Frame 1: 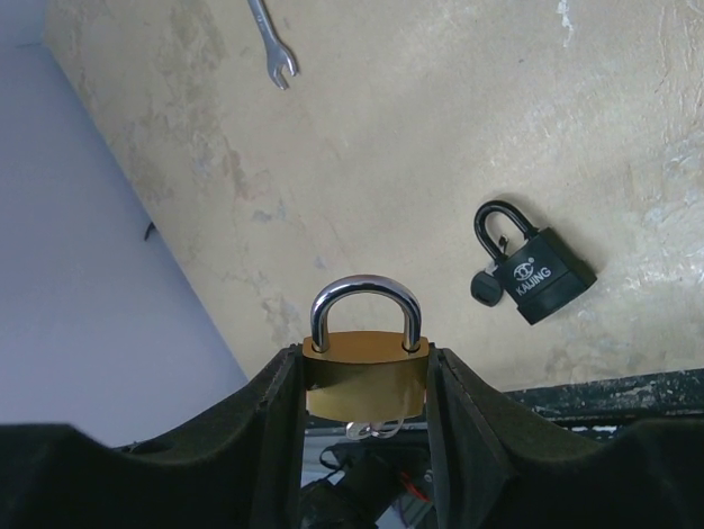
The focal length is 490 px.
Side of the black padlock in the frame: right.
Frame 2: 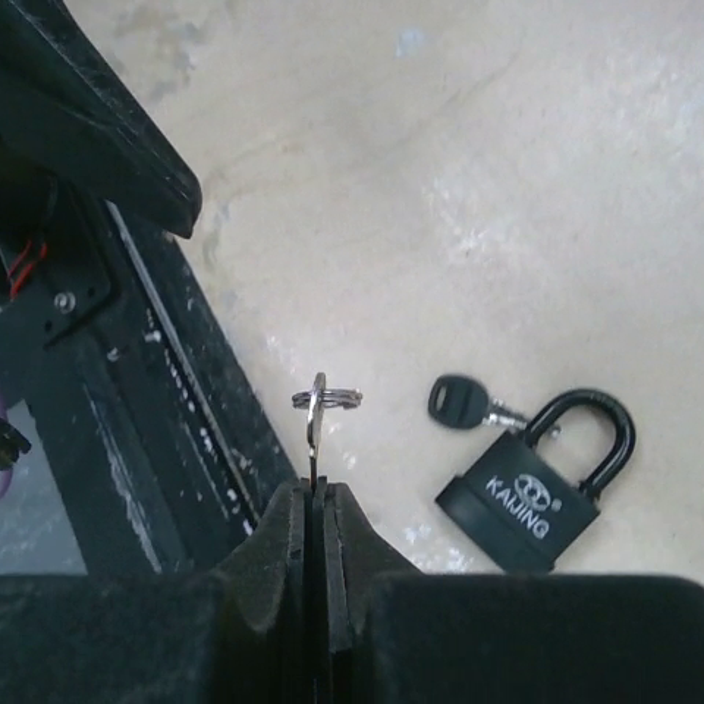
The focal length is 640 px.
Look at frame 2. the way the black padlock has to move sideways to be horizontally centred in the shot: left.
